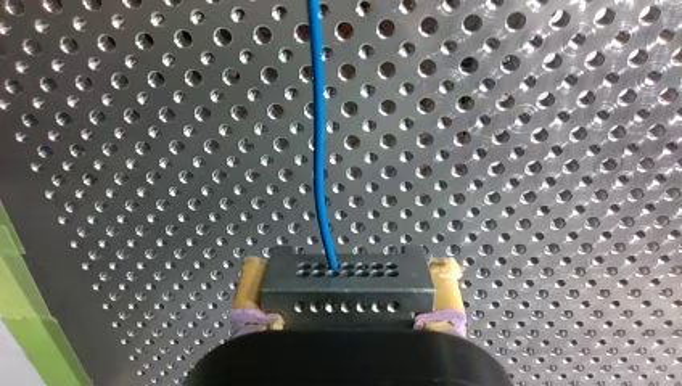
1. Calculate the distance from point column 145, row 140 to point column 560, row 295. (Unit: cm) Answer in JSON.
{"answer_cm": 28.2}
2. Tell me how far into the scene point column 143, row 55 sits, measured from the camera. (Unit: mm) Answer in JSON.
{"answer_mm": 247}
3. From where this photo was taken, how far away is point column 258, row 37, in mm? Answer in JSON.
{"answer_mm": 240}
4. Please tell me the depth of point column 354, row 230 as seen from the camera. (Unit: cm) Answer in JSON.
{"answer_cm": 30.8}
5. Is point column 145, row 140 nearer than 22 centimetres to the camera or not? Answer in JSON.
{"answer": false}
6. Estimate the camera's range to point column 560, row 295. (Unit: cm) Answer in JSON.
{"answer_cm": 32.9}
